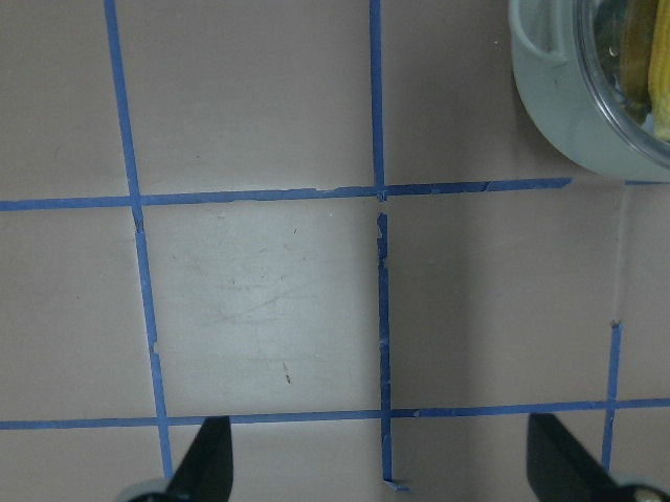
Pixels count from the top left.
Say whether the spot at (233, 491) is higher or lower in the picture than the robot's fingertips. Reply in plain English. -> In the picture, the spot at (233, 491) appears lower than the robot's fingertips.
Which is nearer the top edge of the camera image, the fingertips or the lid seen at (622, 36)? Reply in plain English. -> The lid seen at (622, 36) is nearer the top of the camera image than the fingertips.
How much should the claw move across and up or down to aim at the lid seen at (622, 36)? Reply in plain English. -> Roughly 21.6 centimeters to the right and 20.6 centimeters up.
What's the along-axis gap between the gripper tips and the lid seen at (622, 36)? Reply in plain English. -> Looks like 25.7 centimeters.
